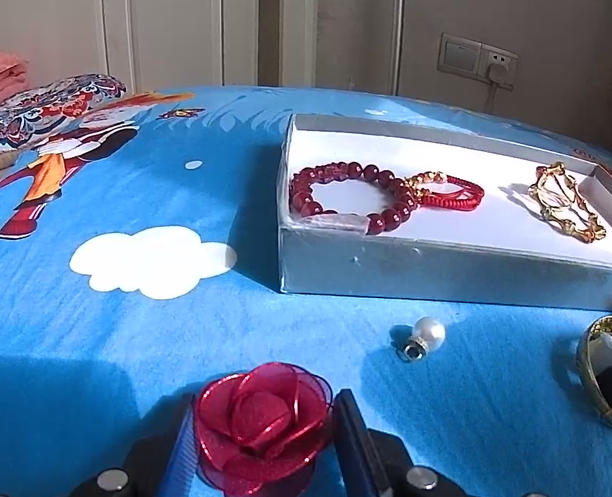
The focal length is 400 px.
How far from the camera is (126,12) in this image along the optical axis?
78.0cm

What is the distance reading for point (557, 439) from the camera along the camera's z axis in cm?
11.8

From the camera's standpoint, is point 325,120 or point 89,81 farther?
point 89,81

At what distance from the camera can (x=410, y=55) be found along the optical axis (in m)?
0.78

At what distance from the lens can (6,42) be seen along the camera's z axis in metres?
0.84

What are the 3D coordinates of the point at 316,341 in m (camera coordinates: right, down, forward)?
(0.004, 0.036, 0.153)

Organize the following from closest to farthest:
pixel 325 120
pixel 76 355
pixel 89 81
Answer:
pixel 76 355 < pixel 325 120 < pixel 89 81

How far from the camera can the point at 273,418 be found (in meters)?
0.10

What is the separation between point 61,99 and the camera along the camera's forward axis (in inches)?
22.46

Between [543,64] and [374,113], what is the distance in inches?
23.00

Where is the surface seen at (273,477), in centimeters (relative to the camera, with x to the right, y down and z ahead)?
(-0.8, 6.0, 9.3)

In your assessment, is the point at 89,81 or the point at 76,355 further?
the point at 89,81

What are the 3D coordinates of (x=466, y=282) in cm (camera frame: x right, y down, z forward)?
(7.2, 1.3, 16.9)

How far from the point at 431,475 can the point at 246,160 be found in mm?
261

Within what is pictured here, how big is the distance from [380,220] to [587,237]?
0.16 metres

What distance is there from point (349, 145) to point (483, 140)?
0.11 meters

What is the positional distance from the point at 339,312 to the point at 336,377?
0.03m

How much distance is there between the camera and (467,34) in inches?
28.46

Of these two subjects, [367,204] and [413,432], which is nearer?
[413,432]

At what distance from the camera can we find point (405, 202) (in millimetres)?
232

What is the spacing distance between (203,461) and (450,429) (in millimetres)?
83

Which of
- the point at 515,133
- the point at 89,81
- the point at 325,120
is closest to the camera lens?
the point at 325,120

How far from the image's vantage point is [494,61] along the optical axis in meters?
0.74
